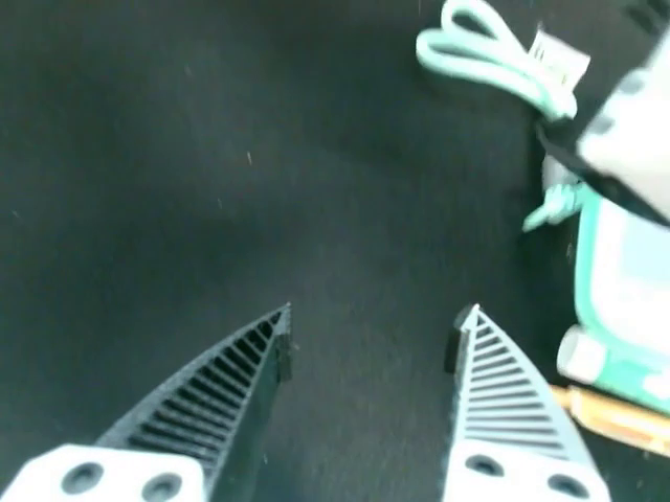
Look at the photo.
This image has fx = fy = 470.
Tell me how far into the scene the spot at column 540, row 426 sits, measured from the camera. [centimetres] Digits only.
9.1
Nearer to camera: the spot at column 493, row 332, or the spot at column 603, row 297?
spot at column 493, row 332
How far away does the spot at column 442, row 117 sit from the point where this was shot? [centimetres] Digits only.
23.3
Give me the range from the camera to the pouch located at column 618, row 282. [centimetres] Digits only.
20.2
